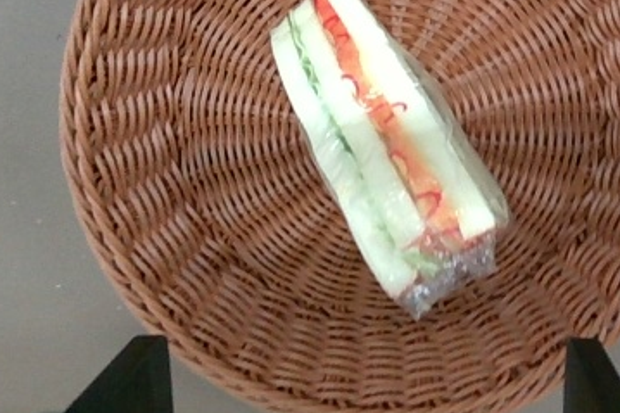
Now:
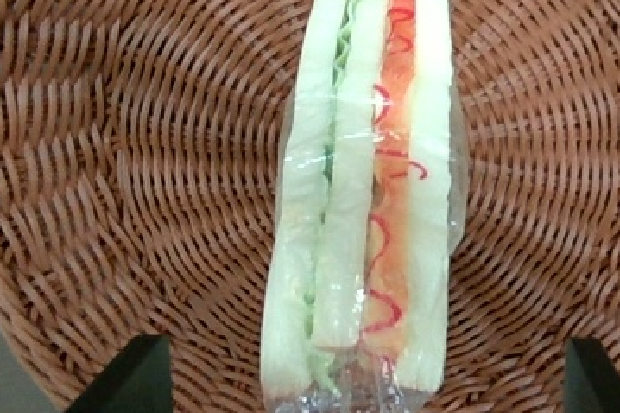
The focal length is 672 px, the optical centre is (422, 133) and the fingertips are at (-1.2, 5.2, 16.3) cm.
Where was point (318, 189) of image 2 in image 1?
[346, 161]
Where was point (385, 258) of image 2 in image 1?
[411, 170]
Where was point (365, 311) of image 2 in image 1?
[419, 209]
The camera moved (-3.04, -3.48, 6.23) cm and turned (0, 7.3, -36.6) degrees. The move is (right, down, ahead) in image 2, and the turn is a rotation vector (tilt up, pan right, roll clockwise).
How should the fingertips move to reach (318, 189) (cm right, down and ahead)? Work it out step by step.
Same point in image 1: (346, 161)
Lens distortion: small
Corrected for the turn = (346, 161) rotated by (0, -7.3, 36.6) degrees = (262, 83)
Disparity in y = 83 - 189 = -106 px
Pixels from centre = 83 - 133 = -50 px
Depth = (focal length * move down - pixels from centre * move ahead) / disparity = (672 * (-3.48) - (-50) * 6.23) / (-106) = (-2338.56 - (-311.5)) / (-106) = -2027.06 / (-106) = 19.1 cm
Right of the camera = (x - centre x) * depth / focal length = (318 - 422) * 19.1 / 672 = -3.0 cm
Down from the camera = (y - centre y) * depth / focal length = (189 - 133) * 19.1 / 672 = 1.6 cm
From the fingertips = (right, down, depth) - fingertips = (-3.0, 1.6, 19.1) - (-1.2, 5.2, 16.3) = (-1.8, -3.6, 2.8) cm
Between the fingers? no
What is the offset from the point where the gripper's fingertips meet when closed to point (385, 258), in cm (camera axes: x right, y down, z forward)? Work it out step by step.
Same point in image 1: (411, 170)
Lens distortion: small
Corrected for the turn = (411, 170) rotated by (0, -7.3, 36.6) degrees = (310, 130)
Disparity in y = 130 - 258 = -128 px
Pixels from centre = 130 - 133 = -3 px
Depth = (focal length * move down - pixels from centre * move ahead) / disparity = (672 * (-3.48) - (-3) * 6.23) / (-128) = (-2338.56 - (-18.69)) / (-128) = -2319.87 / (-128) = 18.1 cm
Right of the camera = (x - centre x) * depth / focal length = (385 - 422) * 18.1 / 672 = -1.0 cm
Down from the camera = (y - centre y) * depth / focal length = (258 - 133) * 18.1 / 672 = 3.4 cm
From the fingertips = (right, down, depth) - fingertips = (-1.0, 3.4, 18.1) - (-1.2, 5.2, 16.3) = (0.2, -1.8, 1.8) cm
Between the fingers? no
